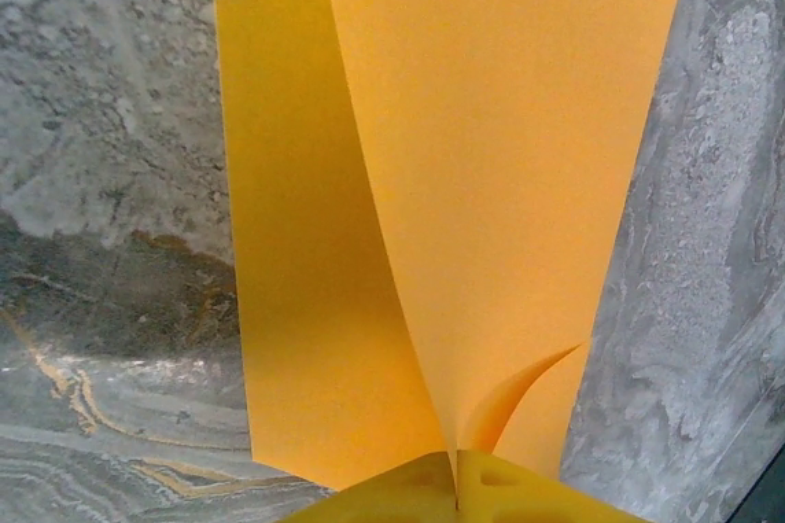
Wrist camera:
Along the approach direction, how far must the gripper still advance to reach the paper at x=453, y=155 (meters)?
=> 0.031 m.
